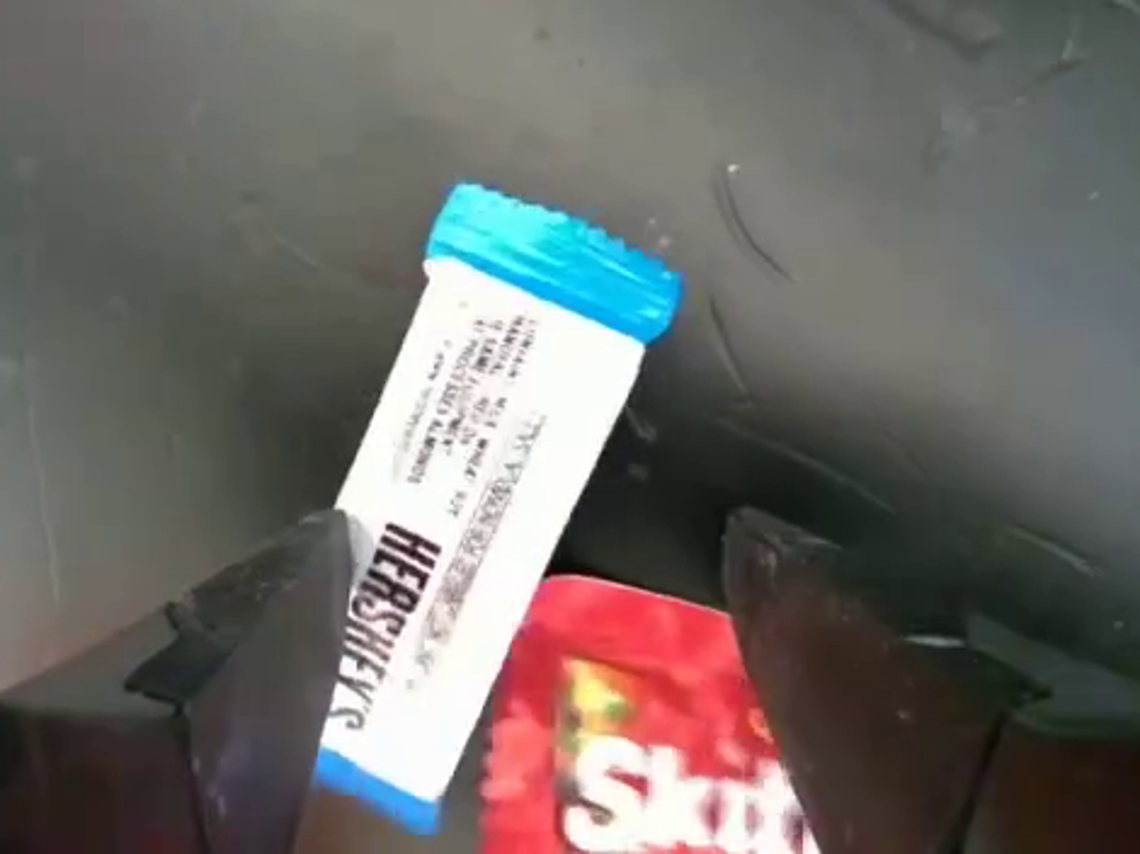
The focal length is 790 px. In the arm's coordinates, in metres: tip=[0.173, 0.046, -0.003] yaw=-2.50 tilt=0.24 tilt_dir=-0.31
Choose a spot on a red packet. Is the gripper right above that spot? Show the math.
Red packet: pixel (631, 724)
Going straight down, the gripper lands at: (546, 546)
Gap right in the picture ≈ 0.013 m
Gap up in the picture ≈ -0.026 m
Picture right, in the arm's axes = (cos(yaw), sin(yaw)) = (cos(-2.50), sin(-2.50)) = (-0.801, -0.598)
Picture up, in the arm's axes = (-sin(yaw), cos(yaw)) = (0.598, -0.801)
Move = gap right × picture right + gap up × picture up = 0.013 × (-0.801, -0.598) + (-0.026) × (0.598, -0.801) = (-0.026, 0.013) m
New position = tip + move = (0.173, 0.046) + (-0.026, 0.013) = (0.147, 0.059) m
Distance to move = √((-0.026)² + 0.013²) = 0.029 m
Lined up (within 0.02 m)? 0.029 ≥ 0.02, so no
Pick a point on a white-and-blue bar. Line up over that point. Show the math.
White-and-blue bar: pixel (486, 476)
Going straight down, the gripper lands at: (546, 546)
Gap right in the picture ≈ -0.007 m
Gap up in the picture ≈ 0.010 m
Picture right, in the arm's axes = (cos(yaw), sin(yaw)) = (cos(-2.50), sin(-2.50)) = (-0.801, -0.598)
Picture up, in the arm's axes = (-sin(yaw), cos(yaw)) = (0.598, -0.801)
Move = gap right × picture right + gap up × picture up = -0.007 × (-0.801, -0.598) + 0.010 × (0.598, -0.801) = (0.012, -0.004) m
New position = tip + move = (0.173, 0.046) + (0.012, -0.004) = (0.185, 0.042) m
Distance to move = √(0.012² + (-0.004)²) = 0.013 m
Lined up already (within 0.02 m)? 0.013 < 0.02, so yes
